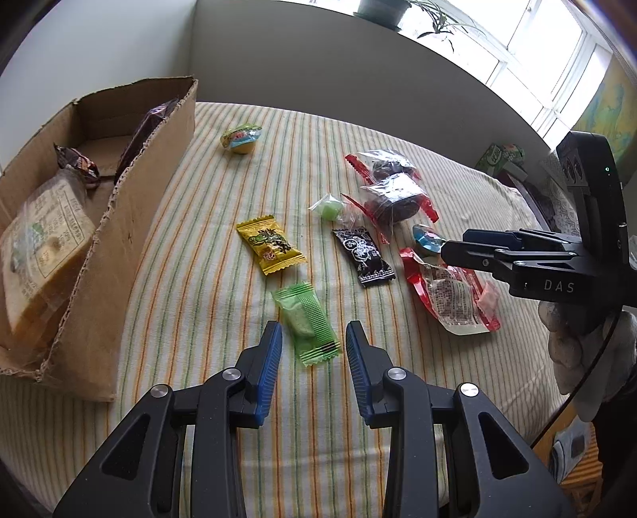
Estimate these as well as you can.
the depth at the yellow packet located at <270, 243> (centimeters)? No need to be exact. Somewhere near 15 cm.
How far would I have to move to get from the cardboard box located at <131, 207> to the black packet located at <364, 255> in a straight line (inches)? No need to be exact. roughly 6 in
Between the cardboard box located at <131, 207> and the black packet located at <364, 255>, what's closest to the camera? The cardboard box sits closer.
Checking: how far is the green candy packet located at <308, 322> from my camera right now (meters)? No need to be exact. Maybe 0.13 m.
